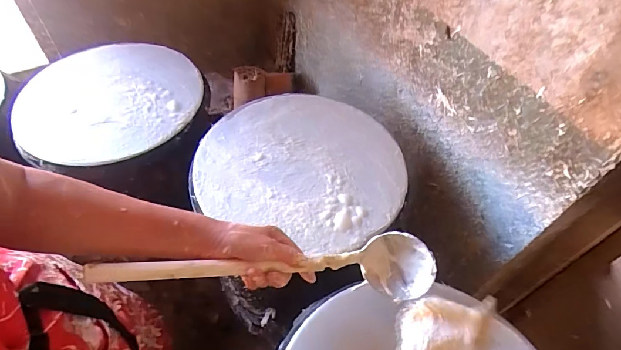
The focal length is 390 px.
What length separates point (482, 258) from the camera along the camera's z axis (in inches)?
31.85

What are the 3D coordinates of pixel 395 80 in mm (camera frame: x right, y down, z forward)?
(194, -217, 905)

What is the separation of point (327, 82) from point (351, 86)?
0.143 m

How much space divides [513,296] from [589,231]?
12.04 inches

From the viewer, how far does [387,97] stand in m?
0.953

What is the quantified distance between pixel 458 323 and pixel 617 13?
0.426m

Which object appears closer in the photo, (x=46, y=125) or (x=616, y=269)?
(x=46, y=125)

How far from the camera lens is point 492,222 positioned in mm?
760

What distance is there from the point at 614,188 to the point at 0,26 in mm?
1750

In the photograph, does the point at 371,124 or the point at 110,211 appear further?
the point at 371,124

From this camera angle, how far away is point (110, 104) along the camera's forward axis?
811mm

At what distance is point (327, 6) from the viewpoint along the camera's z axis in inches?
44.54

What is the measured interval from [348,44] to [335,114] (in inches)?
12.86

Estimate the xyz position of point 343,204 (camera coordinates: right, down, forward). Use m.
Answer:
(0.055, 0.049, 0.660)

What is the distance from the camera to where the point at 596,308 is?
4.755 feet

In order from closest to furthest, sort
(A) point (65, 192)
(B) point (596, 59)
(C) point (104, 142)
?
(A) point (65, 192), (B) point (596, 59), (C) point (104, 142)

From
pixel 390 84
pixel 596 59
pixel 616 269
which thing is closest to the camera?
pixel 596 59

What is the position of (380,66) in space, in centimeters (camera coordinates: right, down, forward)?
(16.6, -25.7, 93.6)

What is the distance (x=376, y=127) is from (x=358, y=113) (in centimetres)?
6.1

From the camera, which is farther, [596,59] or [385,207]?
[385,207]

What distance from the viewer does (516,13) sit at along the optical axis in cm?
58.1

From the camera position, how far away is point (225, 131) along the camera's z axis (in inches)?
30.25

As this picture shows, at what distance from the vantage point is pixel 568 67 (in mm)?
539
